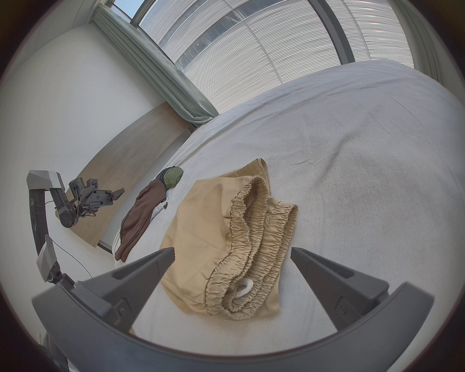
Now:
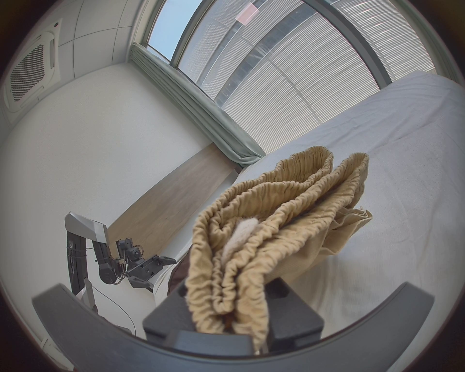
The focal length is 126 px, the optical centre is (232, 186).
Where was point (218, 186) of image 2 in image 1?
[169, 145]
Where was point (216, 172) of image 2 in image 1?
[168, 131]
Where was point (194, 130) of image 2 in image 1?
[147, 89]
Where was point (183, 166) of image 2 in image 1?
[133, 125]
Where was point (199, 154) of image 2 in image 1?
[151, 112]
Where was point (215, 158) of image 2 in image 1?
[167, 118]
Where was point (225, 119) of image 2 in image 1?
[180, 78]
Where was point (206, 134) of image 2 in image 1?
[159, 93]
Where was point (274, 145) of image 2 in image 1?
[228, 106]
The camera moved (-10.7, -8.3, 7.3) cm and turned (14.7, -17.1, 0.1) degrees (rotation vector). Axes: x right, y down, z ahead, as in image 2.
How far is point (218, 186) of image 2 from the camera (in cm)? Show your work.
In image 1: (169, 145)
Lens distortion: too large to triangulate
Depth ≈ 122.6 cm
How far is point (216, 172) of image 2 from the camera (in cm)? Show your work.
In image 1: (168, 131)
Lens distortion: too large to triangulate
Depth ≈ 127.1 cm
